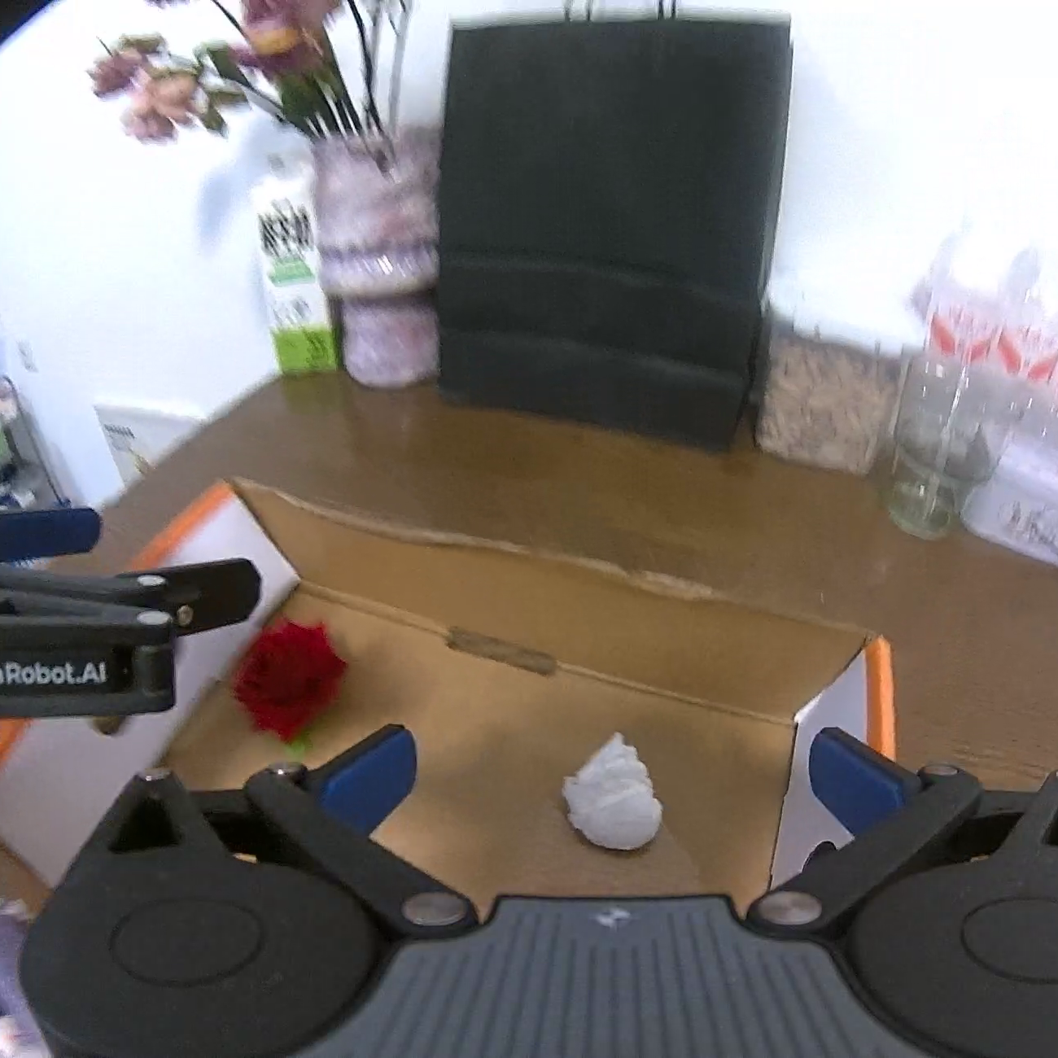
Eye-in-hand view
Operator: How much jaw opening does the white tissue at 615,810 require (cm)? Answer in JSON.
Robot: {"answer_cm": 3.5}
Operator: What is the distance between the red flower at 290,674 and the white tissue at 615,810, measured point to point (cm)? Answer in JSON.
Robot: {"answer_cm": 15.6}
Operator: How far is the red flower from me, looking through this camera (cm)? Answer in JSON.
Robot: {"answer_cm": 24.4}
